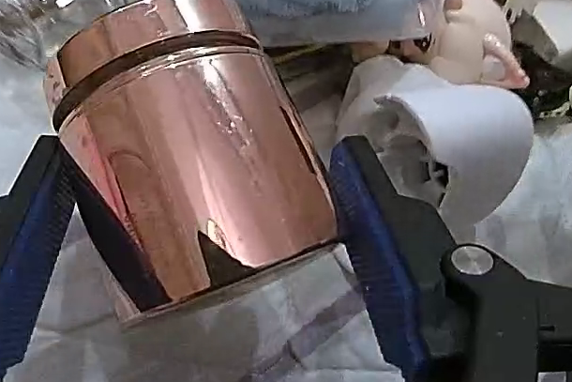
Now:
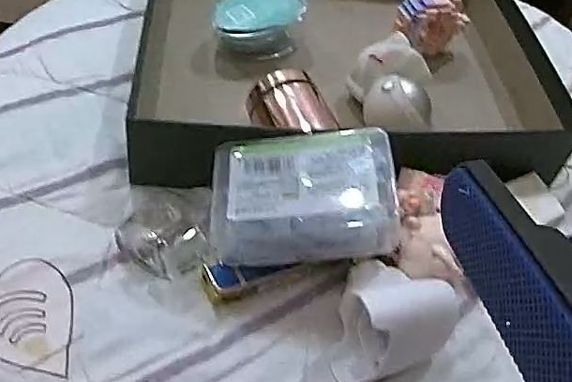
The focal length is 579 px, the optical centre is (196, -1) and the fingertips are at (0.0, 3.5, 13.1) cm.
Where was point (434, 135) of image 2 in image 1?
out of view
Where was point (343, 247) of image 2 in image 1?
[353, 16]
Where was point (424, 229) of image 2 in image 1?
[469, 8]
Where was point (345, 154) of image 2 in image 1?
out of view
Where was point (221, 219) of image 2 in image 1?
out of view
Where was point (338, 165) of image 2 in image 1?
out of view
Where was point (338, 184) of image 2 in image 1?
out of view
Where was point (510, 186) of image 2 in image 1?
out of view
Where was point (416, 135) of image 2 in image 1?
out of view
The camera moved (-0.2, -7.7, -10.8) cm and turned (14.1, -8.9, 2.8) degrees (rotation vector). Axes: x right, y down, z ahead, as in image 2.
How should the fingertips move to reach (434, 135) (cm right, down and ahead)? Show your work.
In image 1: out of view, so can't triangulate
Depth by eye ≈ 29.0 cm
Right of the camera ≈ 13.0 cm
Down from the camera ≈ 7.4 cm
Offset = (right, down, depth) − fingertips = (13.0, 7.4, 29.0) − (0.0, 3.5, 13.1) = (13.0, 3.9, 15.9) cm
Is that point where the fingertips would close? no
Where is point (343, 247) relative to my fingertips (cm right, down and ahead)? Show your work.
In image 1: (353, 16)
Lens distortion: too large to triangulate
Depth by eye ≈ 24.5 cm
Right of the camera ≈ 6.8 cm
Down from the camera ≈ 11.5 cm
Offset = (right, down, depth) − fingertips = (6.8, 11.5, 24.5) − (0.0, 3.5, 13.1) = (6.8, 8.0, 11.4) cm
Is that point where the fingertips would close? no
